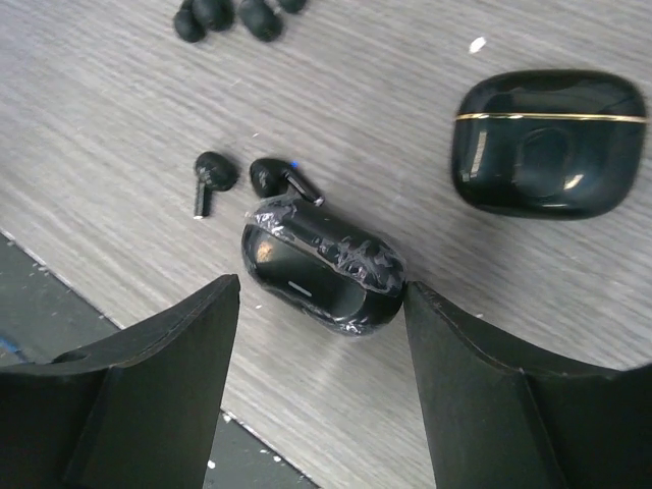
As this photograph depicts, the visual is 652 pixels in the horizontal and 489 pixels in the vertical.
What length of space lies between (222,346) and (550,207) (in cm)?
11.0

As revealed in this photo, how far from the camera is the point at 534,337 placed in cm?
14.2

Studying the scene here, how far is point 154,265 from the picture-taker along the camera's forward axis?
0.197 meters

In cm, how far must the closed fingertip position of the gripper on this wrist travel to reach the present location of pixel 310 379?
4.9

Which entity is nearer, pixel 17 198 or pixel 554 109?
pixel 554 109

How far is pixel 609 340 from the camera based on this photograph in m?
0.134

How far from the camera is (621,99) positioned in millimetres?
108

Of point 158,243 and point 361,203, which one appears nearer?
point 361,203

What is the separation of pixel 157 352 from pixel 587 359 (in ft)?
0.453

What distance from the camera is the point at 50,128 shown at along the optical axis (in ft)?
0.692

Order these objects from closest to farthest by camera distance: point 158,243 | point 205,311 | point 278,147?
point 205,311 → point 278,147 → point 158,243

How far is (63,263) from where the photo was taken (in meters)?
0.219

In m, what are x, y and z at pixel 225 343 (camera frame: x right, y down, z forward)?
(-0.034, 0.033, 0.132)

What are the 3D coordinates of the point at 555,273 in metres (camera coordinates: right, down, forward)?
(0.079, 0.010, 0.137)

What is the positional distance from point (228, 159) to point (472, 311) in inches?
4.67

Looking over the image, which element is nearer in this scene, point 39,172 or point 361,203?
point 361,203

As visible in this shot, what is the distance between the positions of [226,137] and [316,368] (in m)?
0.108

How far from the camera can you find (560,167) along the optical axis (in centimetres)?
11.3

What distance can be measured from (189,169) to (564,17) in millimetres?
156

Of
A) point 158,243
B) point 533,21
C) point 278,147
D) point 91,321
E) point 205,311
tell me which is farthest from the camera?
point 91,321

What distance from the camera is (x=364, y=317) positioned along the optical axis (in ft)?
0.446

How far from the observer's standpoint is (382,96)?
0.493ft

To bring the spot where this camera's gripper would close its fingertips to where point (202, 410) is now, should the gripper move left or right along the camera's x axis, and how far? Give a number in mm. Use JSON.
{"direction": "left", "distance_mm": 32}

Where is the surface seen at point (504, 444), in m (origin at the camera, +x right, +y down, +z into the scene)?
(0.030, 0.034, 0.067)

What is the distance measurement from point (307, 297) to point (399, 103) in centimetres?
8.0

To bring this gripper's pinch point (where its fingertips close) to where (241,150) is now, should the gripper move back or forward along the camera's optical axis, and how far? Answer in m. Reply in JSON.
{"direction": "forward", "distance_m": 0.024}

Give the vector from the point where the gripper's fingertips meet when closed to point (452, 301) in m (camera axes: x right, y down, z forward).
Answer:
(0.050, 0.004, 0.001)
